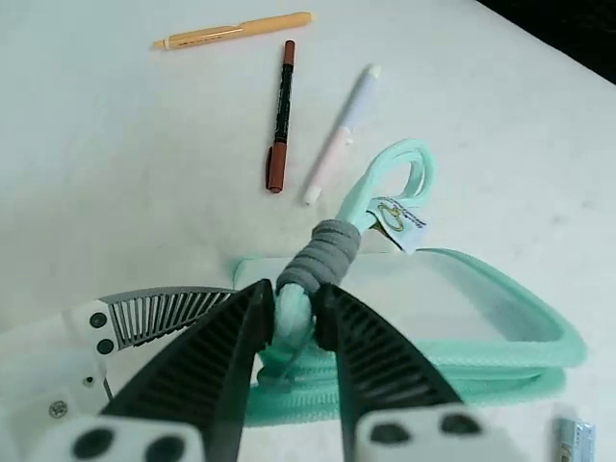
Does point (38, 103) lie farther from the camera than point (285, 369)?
Yes.

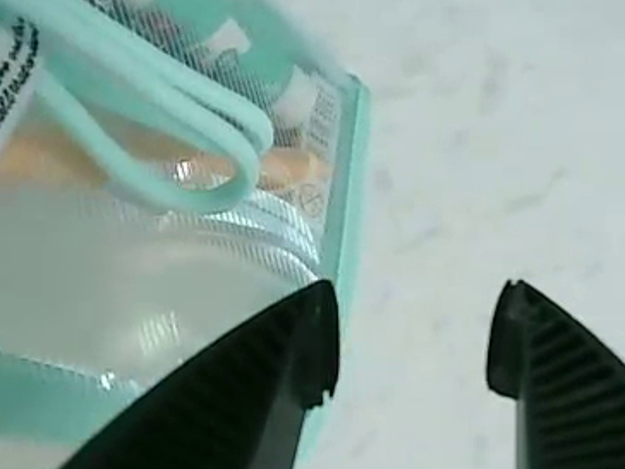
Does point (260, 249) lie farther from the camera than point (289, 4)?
No.

